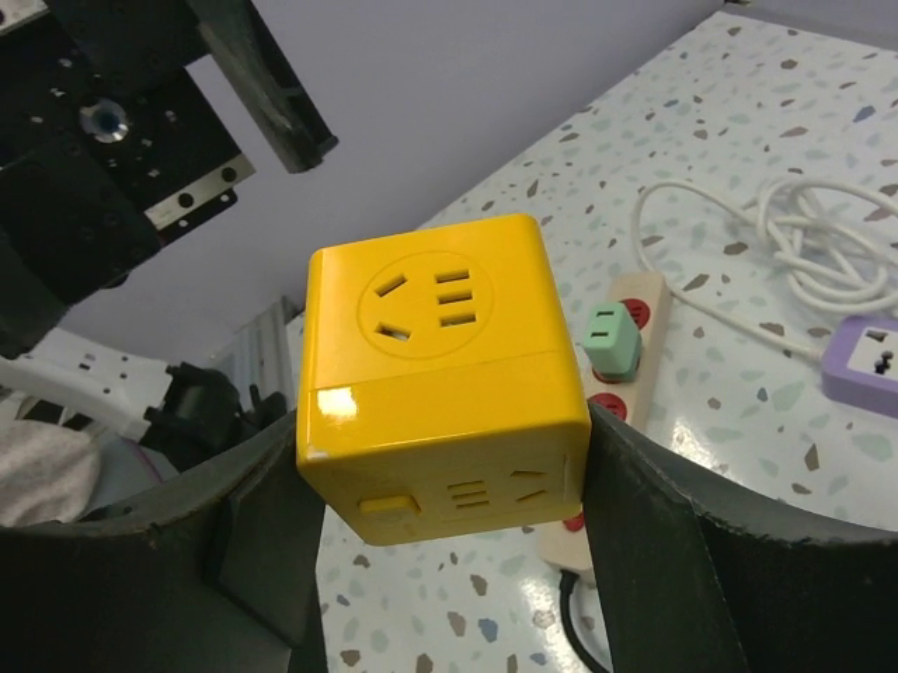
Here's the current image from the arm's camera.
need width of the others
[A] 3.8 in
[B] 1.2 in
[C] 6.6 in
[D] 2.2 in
D
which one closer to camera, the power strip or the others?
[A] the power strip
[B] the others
B
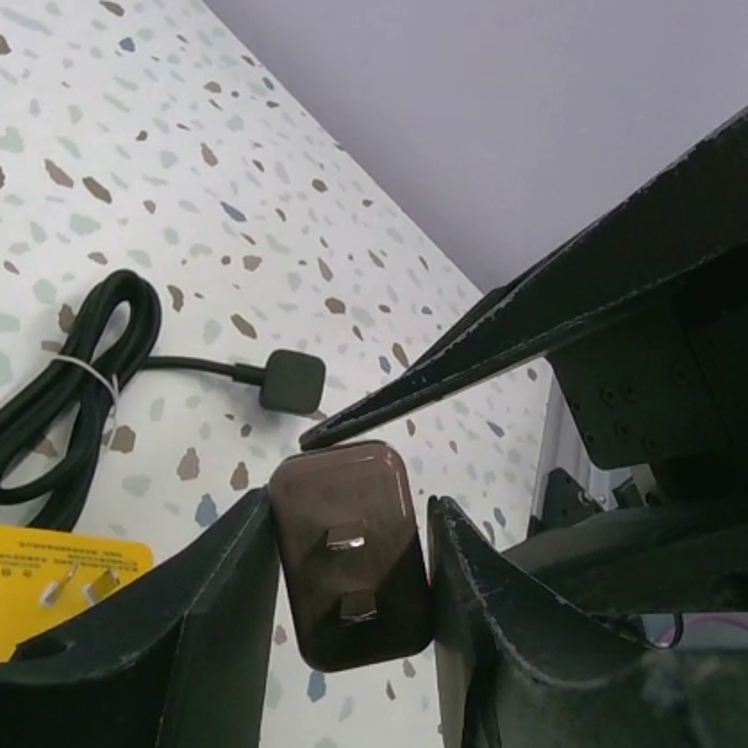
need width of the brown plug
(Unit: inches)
1.0 in
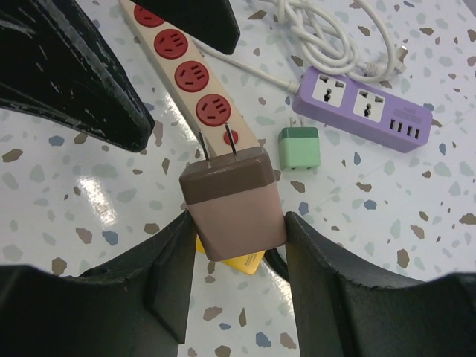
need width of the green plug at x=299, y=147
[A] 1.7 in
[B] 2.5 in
A
